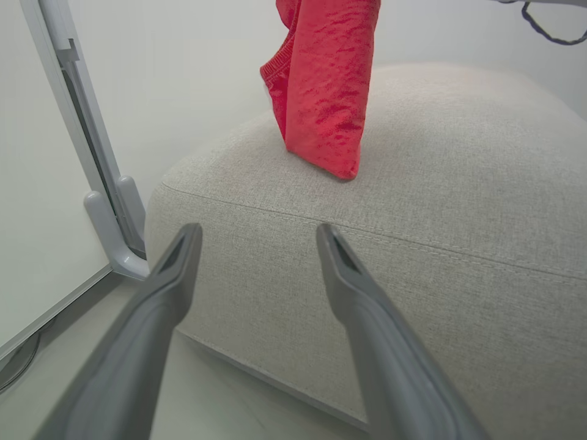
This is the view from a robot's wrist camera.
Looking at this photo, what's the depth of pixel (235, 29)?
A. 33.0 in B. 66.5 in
A.
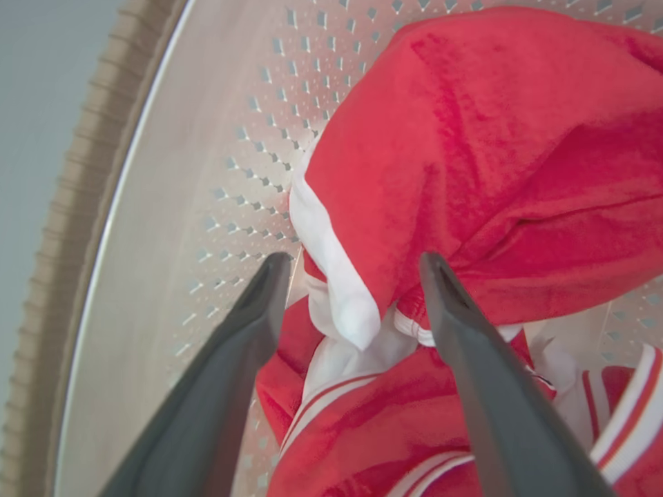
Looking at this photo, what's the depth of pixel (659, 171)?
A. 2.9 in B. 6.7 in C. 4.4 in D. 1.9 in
C.
